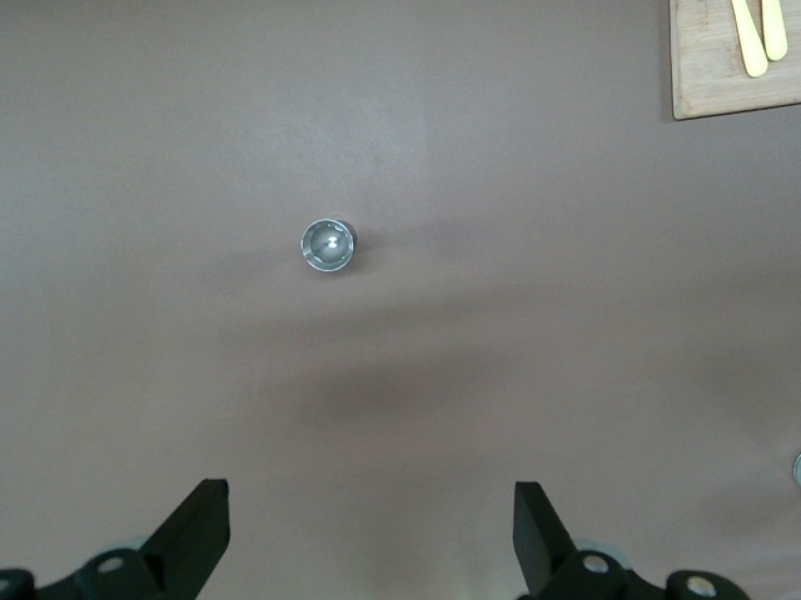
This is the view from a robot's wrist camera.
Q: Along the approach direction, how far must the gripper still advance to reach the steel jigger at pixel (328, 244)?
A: ~37.5 cm
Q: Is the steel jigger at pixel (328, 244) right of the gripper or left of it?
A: left
